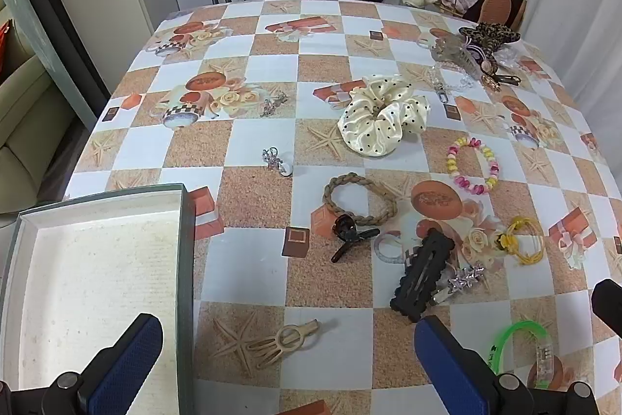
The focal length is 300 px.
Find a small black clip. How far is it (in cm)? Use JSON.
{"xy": [344, 227], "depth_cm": 23.3}
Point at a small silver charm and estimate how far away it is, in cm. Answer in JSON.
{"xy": [268, 155], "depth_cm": 27.9}
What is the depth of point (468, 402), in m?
0.063
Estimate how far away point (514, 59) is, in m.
0.345
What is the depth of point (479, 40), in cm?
35.4
